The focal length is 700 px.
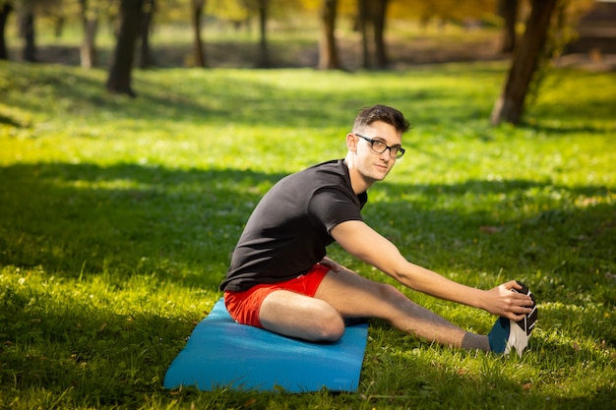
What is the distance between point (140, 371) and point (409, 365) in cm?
183

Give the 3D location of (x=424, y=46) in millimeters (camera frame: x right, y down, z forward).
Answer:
(8713, -11838, 52000)

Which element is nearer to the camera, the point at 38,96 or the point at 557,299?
the point at 557,299

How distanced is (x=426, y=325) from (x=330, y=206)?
4.16 ft

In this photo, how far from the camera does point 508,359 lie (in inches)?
189

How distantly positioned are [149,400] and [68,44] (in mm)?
49316

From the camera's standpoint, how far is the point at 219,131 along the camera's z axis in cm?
1716

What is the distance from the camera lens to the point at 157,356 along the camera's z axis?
4883mm

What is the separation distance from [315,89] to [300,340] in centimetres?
2574

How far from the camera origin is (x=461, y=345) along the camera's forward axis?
5.08 metres

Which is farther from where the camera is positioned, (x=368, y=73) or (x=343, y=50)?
(x=343, y=50)

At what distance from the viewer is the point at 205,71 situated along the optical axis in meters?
34.5

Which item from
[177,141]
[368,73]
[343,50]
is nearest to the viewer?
[177,141]

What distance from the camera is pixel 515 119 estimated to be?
1659 centimetres

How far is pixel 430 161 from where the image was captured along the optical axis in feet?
42.6

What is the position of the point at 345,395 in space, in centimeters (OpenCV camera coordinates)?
(23, 118, 432)

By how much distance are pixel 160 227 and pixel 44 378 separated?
4182 millimetres

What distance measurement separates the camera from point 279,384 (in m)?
4.40

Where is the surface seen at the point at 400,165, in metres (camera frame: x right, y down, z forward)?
(1.68, -0.72, 12.69)

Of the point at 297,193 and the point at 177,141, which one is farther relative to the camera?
the point at 177,141

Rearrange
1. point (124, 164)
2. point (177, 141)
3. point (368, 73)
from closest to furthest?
point (124, 164) < point (177, 141) < point (368, 73)

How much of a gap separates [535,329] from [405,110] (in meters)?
17.3

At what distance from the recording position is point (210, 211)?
9.23 m
